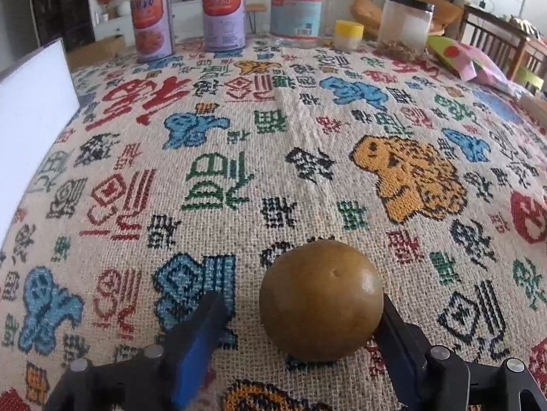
How much jaw opening does the round olive-brown fruit at (321, 294) require?
4.5 cm
Could you estimate how far the round olive-brown fruit at (321, 294) is from the camera?
8.6 cm
